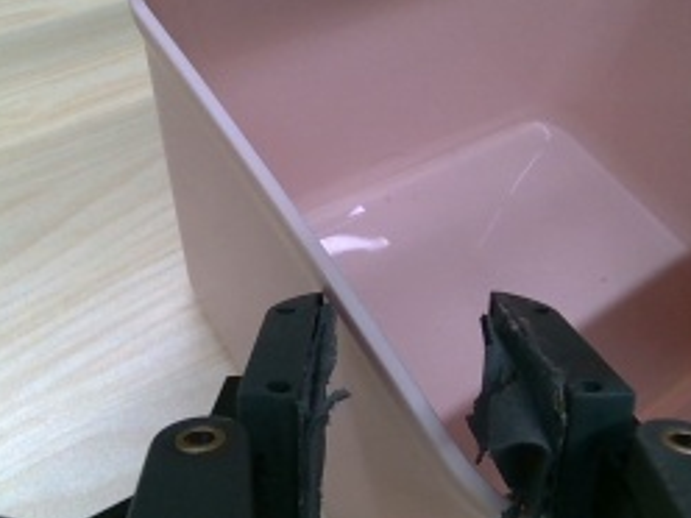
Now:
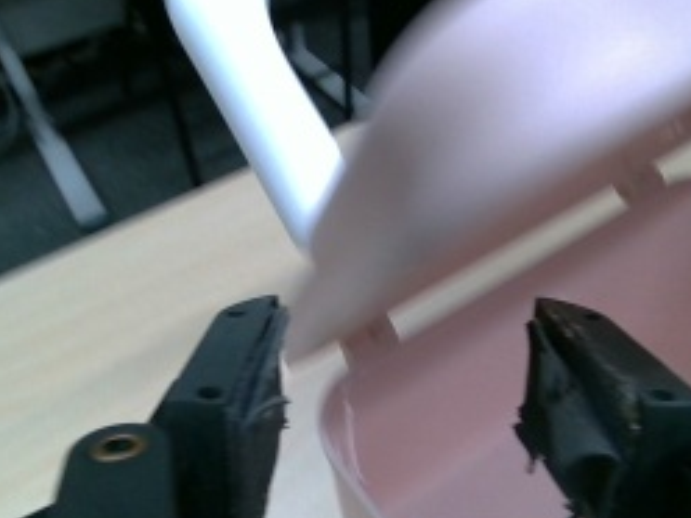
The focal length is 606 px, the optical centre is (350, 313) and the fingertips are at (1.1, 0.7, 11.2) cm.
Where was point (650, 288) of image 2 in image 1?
[591, 26]
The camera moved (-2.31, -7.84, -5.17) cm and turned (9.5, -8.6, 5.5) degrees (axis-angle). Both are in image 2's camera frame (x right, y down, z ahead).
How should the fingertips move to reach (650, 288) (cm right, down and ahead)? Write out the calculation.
Same point in image 1: (591, 26)
Lens distortion: small
Without the rotation = (591, 26) rotated by (-9.5, 8.6, -5.5) degrees = (658, 101)
Parallax in y = 101 - 288 = -187 px
Pixels from centre = 101 - 313 = -212 px
Depth = (focal length × move down - pixels from centre × move ahead) / parallax = (606 × (-7.84) - (-212) × (-5.17)) / (-187) = (-4751.04 - 1096.04) / (-187) = -5847.08 / (-187) = 31.3 cm
Right of the camera = (x - centre x) × depth / focal length = (650 - 350) × 31.3 / 606 = 15.5 cm
Down from the camera = (y - centre y) × depth / focal length = (288 - 313) × 31.3 / 606 = -1.3 cm
Offset = (right, down, depth) - fingertips = (15.5, -1.3, 31.3) - (1.1, 0.7, 11.2) = (14.4, -2.0, 20.1) cm
Is that point where the fingertips would close? no
